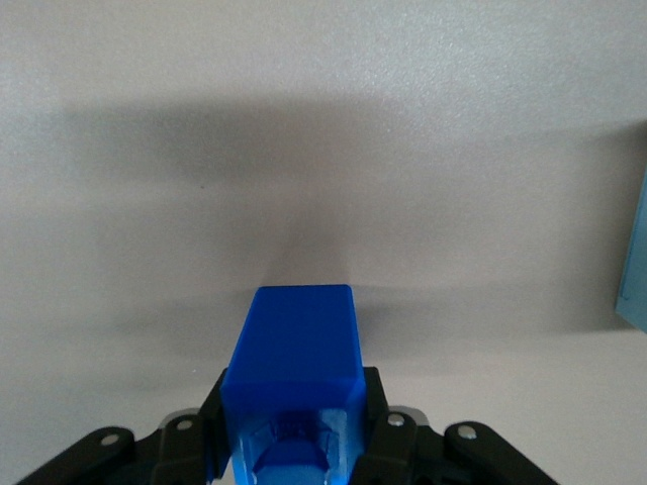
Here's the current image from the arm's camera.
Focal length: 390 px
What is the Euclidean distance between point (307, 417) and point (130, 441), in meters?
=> Just about 0.049 meters.
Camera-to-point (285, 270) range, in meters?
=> Somewhere near 0.183 meters.
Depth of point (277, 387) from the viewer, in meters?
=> The depth is 0.119 meters.
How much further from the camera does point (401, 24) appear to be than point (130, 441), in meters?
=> Something like 0.045 meters.
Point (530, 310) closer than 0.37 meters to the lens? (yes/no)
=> yes
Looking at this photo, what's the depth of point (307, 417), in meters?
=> About 0.120 meters from the camera.
